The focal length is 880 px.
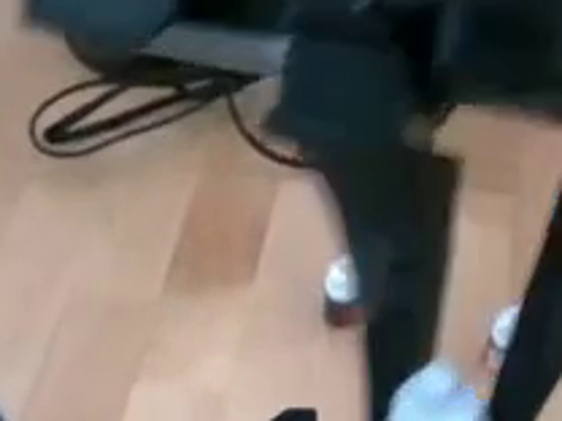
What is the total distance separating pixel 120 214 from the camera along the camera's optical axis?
519 mm

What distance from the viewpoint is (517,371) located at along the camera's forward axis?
0.159 m

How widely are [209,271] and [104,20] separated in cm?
33.4

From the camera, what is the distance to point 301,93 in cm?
15.9

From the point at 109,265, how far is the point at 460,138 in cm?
23.1

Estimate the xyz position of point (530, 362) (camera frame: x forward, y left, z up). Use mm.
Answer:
(157, -47, -28)

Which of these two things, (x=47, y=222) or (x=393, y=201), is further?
(x=47, y=222)

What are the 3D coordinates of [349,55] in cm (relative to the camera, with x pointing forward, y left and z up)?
(15.8, -1.3, 2.7)

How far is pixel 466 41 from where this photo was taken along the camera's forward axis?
0.157 meters

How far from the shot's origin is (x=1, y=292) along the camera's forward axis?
48.4 cm

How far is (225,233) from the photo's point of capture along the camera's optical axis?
0.509 meters

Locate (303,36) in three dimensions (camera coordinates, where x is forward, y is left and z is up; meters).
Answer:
(0.161, -0.005, 0.031)

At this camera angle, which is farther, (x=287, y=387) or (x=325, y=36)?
(x=287, y=387)

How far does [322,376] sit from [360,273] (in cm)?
28.9

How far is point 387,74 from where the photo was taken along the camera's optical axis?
0.155 metres

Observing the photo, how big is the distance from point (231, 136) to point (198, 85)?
38 mm

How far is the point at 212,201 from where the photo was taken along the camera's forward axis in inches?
20.72

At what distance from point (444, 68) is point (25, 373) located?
1.137ft

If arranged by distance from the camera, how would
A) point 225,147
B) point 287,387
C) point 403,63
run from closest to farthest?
point 403,63 → point 287,387 → point 225,147

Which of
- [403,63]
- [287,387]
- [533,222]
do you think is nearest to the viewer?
[403,63]

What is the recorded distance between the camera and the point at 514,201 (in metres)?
0.524

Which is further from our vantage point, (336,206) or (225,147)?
(225,147)

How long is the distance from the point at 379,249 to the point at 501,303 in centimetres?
32.9
